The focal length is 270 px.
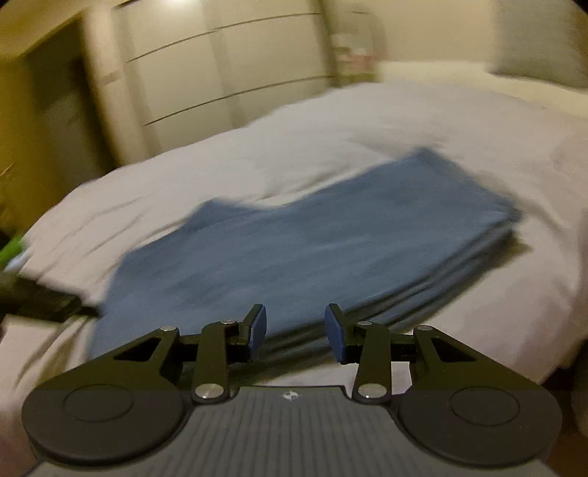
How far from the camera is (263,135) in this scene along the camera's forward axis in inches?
29.95

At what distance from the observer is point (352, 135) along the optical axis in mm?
502

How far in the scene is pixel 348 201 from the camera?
0.880 feet

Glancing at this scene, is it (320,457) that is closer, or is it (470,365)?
(320,457)

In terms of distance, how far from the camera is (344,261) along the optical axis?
0.689ft

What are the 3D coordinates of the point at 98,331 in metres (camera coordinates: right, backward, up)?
(-0.194, -0.211, -0.078)

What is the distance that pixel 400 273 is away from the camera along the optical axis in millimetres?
187

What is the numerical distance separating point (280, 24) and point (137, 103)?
1.31m

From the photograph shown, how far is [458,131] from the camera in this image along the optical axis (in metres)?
0.46

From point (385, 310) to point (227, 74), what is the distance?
2233 mm

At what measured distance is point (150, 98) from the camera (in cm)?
173.6

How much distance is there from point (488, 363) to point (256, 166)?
60.0 cm

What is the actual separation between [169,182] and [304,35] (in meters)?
1.92

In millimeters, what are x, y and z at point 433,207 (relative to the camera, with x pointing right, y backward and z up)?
(129, -232, 42)

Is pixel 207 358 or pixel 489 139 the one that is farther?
pixel 489 139

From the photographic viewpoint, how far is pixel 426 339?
8.1 centimetres

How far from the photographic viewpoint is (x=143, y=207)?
55.0cm

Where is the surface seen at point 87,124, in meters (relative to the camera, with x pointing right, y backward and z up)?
(-2.438, -2.269, 1.502)

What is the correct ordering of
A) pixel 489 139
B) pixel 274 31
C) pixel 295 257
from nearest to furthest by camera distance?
pixel 295 257 < pixel 489 139 < pixel 274 31

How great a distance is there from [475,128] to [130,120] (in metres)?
2.35

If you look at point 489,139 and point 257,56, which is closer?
point 489,139

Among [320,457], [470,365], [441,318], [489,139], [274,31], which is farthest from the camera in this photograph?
[274,31]

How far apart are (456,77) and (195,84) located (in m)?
1.85
